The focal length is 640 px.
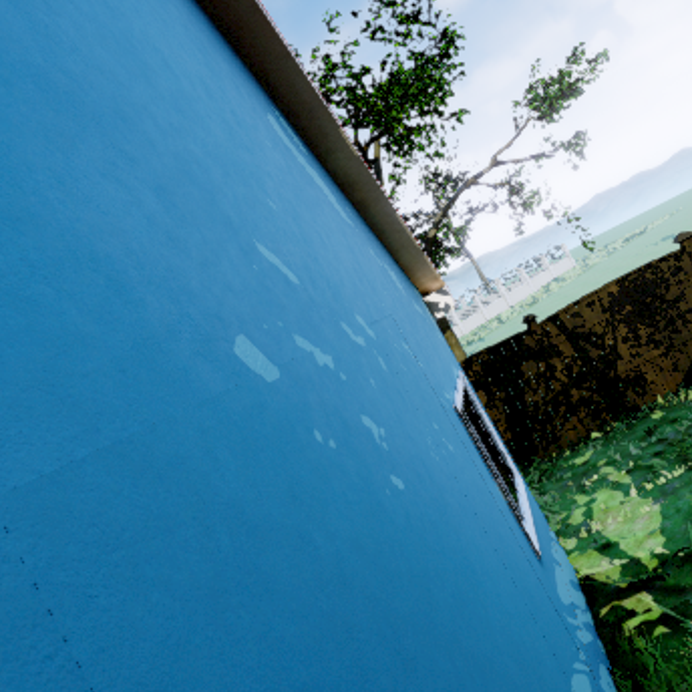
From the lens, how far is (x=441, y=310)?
300 inches

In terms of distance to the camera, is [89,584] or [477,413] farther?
[477,413]

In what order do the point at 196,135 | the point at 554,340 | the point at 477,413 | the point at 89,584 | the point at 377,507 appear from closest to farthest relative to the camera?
1. the point at 89,584
2. the point at 377,507
3. the point at 196,135
4. the point at 477,413
5. the point at 554,340

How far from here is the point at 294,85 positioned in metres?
4.73

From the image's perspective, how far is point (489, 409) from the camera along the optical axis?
12.5 meters

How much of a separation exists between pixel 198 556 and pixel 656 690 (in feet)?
18.4

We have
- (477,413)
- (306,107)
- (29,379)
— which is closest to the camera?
(29,379)

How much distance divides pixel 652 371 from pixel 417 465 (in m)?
10.3

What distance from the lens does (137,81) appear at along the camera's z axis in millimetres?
2132

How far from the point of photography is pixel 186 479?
123 centimetres

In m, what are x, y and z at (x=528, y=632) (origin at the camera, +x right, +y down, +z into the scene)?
(0.95, 1.48, 3.38)

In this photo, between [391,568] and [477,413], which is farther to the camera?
[477,413]

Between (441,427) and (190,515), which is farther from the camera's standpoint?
(441,427)

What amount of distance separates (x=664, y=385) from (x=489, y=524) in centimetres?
931

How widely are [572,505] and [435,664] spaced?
8394 millimetres

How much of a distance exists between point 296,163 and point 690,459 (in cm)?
746

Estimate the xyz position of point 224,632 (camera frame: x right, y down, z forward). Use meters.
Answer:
(-0.20, 0.48, 1.11)

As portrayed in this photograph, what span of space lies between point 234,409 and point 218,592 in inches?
19.9

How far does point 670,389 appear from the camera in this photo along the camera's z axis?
38.8 feet

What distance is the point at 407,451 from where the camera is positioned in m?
2.98

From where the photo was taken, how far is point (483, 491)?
174 inches

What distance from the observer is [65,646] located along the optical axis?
809 millimetres

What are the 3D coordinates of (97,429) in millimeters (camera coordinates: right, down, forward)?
(-406, 135, 1064)
